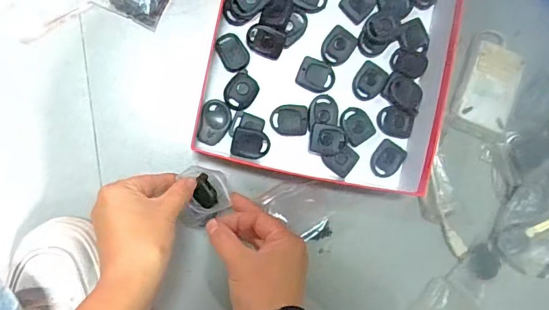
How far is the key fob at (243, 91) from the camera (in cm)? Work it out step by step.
Endpoints: (252, 77), (228, 106)
True span ≈ 3.9 cm
Span in the image = √((252 − 228)² + (106 − 77)²) = 38 px
Focal length ≈ 430 px
Distance = focal length × true span ÷ span in the image = 430 × 3.9 ÷ 38 = 44.1 cm
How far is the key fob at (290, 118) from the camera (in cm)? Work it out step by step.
Endpoints: (269, 120), (307, 120)
True span ≈ 4.0 cm
Span in the image = 307 − 269 = 38 px
Distance = focal length × true span ÷ span in the image = 430 × 4.0 ÷ 38 = 45.3 cm
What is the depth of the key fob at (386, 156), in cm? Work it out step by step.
Endpoints: (397, 144), (376, 176)
True span ≈ 4.1 cm
Span in the image = √((397 − 376)² + (176 − 144)²) = 38 px
Distance = focal length × true span ÷ span in the image = 430 × 4.1 ÷ 38 = 46.4 cm
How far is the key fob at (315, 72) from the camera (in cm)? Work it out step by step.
Endpoints: (298, 69), (334, 83)
True span ≈ 4.0 cm
Span in the image = √((334 − 298)² + (83 − 69)²) = 39 px
Distance = focal length × true span ÷ span in the image = 430 × 4.0 ÷ 39 = 44.1 cm
